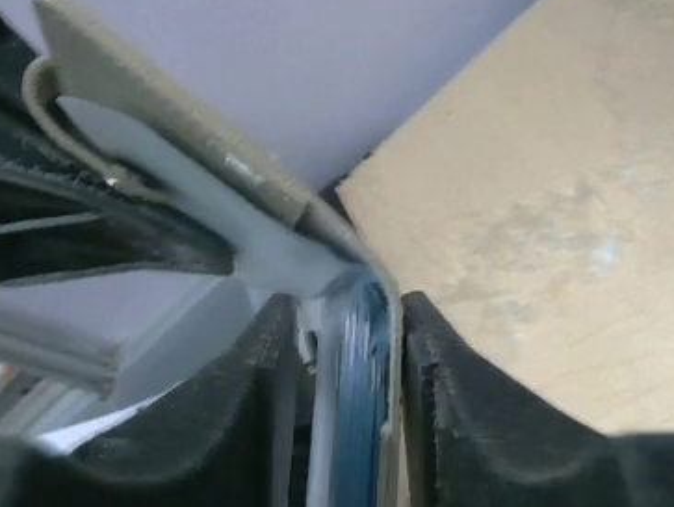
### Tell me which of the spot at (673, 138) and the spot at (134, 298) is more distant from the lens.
the spot at (134, 298)

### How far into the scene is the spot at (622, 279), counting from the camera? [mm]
476 millimeters

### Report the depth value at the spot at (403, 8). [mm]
620 millimeters

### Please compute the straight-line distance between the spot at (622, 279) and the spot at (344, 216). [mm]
271 millimeters

